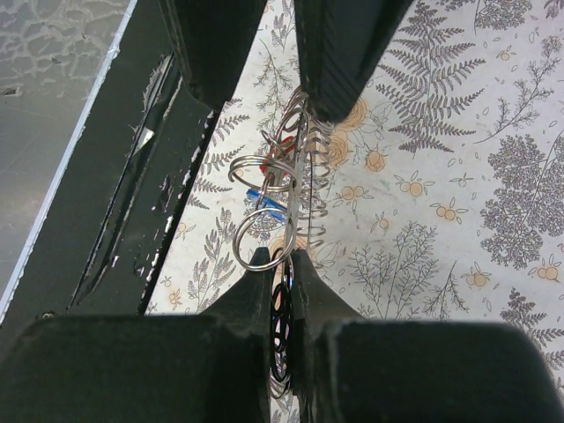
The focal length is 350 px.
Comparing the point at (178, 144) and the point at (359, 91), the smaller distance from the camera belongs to the point at (359, 91).
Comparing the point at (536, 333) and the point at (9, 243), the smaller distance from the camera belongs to the point at (536, 333).
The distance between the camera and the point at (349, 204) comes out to 311 millimeters.
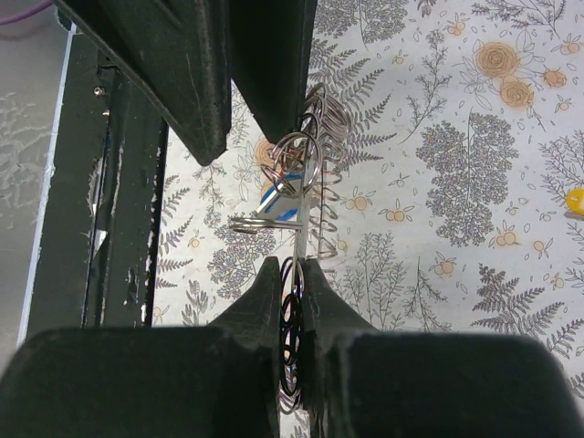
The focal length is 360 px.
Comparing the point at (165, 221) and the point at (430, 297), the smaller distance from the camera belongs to the point at (430, 297).
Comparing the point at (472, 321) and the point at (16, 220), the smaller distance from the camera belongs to the point at (472, 321).
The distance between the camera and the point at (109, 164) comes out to 374 millimeters.
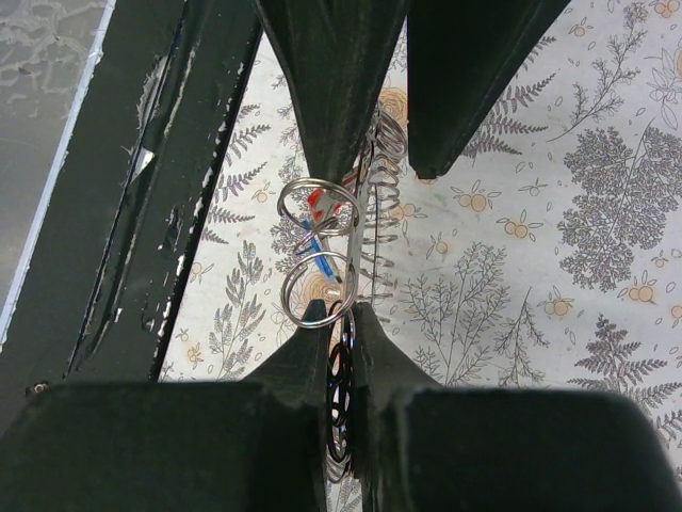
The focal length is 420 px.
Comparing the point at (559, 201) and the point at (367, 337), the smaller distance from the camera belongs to the point at (367, 337).
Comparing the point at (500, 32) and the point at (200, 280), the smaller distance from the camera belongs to the point at (500, 32).
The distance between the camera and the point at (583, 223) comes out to 299 millimeters.
